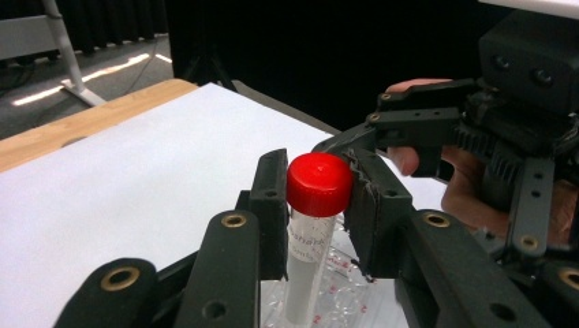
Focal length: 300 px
[request] Please estimate how far the spot at pixel [398, 22] lies from the spot at pixel [94, 34]. Measure in centimetres. Digits only.
[reply] 202.1
[request] Give me the depth of the spot at pixel [49, 58]. Measure in centimetres. Digits only.
[reply] 182.4
[request] How far back from the lens is the spot at pixel [490, 115] in centimetres? Digits only.
[reply] 15.3
[request] Can you tell how far the spot at pixel [544, 148] is from the camera in centimetres? Digits only.
[reply] 13.4
[request] Estimate the real-world distance between the spot at pixel [49, 58] and the spot at pixel [402, 118]. Measure in centimetres. Digits only.
[reply] 235.4
